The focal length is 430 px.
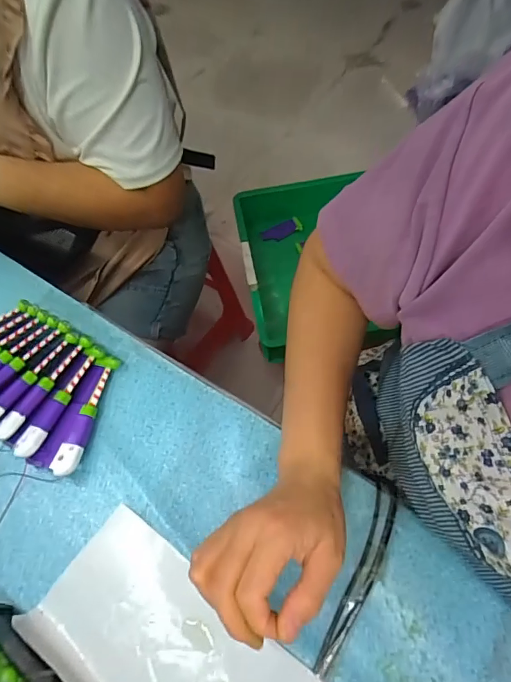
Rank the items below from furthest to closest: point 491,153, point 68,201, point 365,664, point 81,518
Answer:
point 68,201 > point 81,518 > point 365,664 > point 491,153

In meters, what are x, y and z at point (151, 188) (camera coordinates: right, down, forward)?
(-0.131, -0.190, 0.539)

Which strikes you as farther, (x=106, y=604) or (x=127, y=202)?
(x=127, y=202)

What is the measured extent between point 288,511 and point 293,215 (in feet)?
2.407

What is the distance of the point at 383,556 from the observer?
334 mm

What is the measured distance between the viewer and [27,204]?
0.523 m

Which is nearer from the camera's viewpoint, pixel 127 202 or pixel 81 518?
pixel 81 518

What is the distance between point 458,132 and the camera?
0.200 meters

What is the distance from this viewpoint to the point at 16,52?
1.439 ft

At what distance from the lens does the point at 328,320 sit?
0.387 meters

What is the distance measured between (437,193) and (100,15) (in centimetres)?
42.4

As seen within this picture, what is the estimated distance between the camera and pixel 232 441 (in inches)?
15.61

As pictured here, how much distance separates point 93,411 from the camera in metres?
0.403

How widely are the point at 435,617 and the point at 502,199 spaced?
29.8cm

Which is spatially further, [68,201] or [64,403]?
[68,201]

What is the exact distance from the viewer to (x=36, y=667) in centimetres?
29.7

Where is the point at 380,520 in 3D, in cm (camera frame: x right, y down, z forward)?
(10.2, 14.7, 35.1)

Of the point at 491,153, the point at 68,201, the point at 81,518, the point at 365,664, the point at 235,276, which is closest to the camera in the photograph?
the point at 491,153

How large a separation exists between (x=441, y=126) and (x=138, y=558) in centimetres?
36.5

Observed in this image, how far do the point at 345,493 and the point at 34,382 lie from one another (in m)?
0.302

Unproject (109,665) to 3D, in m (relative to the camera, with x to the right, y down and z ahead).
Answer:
(-0.106, 0.236, 0.313)

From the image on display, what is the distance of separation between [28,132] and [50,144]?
0.025m

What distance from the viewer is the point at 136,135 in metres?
0.502
